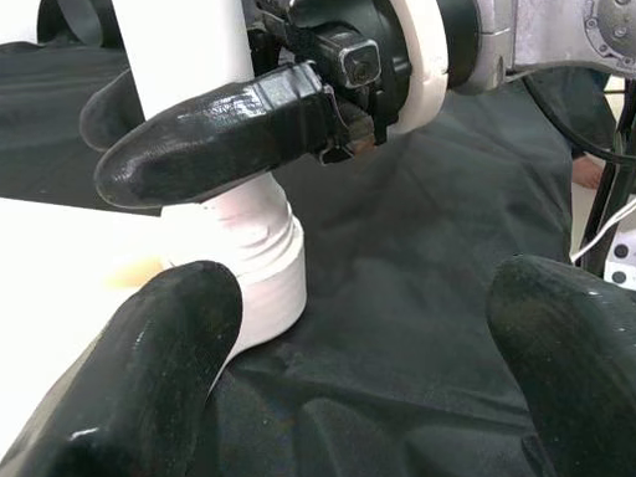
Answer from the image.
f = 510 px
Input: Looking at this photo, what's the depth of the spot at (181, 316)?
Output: That's 76 millimeters.
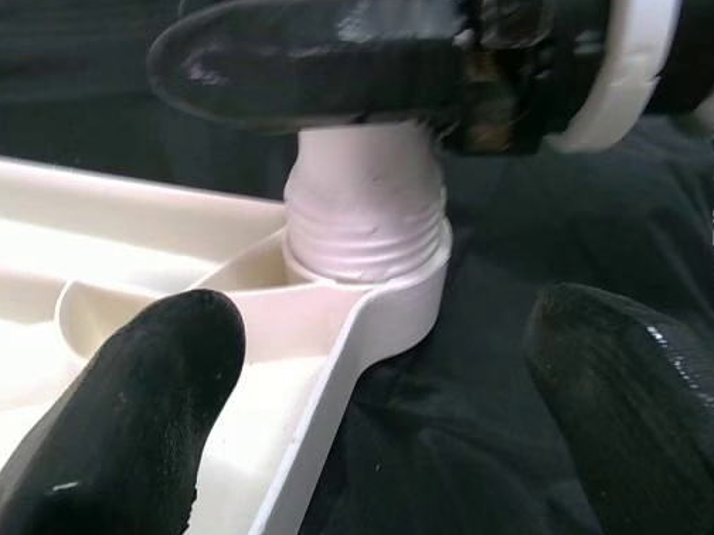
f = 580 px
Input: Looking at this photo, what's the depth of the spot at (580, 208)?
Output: That's 293 millimeters.
